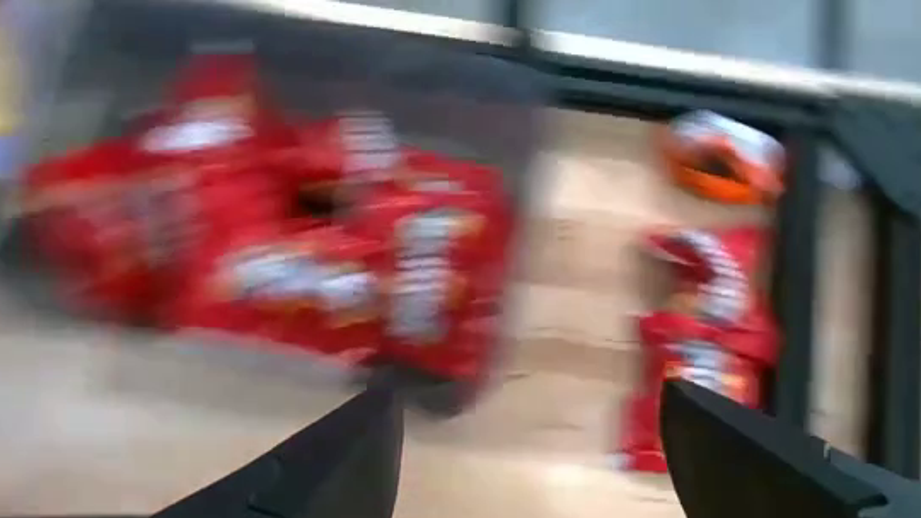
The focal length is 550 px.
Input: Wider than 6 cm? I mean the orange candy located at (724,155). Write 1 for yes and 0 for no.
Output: 0
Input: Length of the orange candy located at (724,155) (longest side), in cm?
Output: 6.3 cm.
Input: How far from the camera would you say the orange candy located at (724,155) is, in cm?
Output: 27.6 cm.
